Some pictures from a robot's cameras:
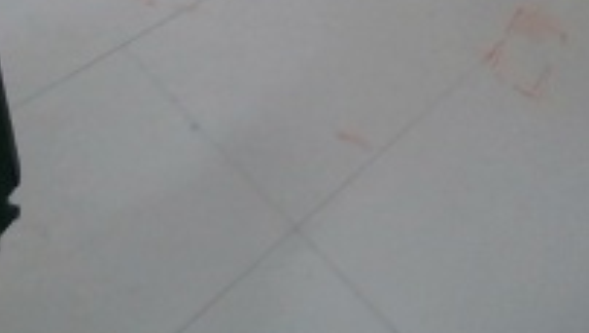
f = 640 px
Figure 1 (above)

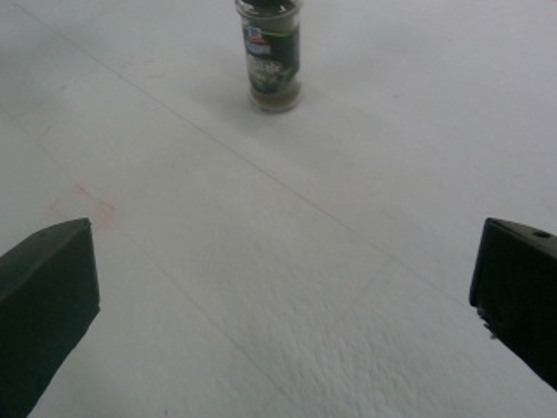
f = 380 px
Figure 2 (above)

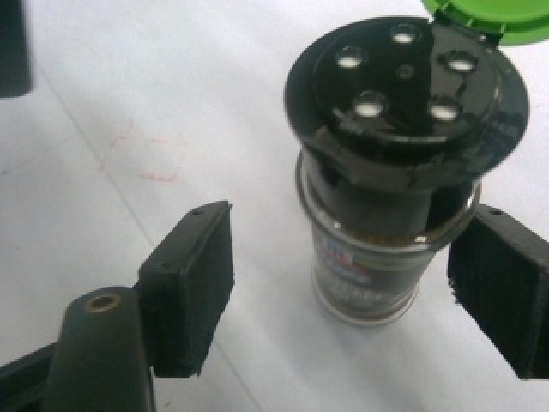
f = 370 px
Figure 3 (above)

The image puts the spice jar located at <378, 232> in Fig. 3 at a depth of 0.074 m.
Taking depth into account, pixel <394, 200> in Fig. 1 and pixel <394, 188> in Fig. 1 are 0.005 m apart.
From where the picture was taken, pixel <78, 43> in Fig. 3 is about 0.255 m away.
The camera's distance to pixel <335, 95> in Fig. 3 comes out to 0.061 m.
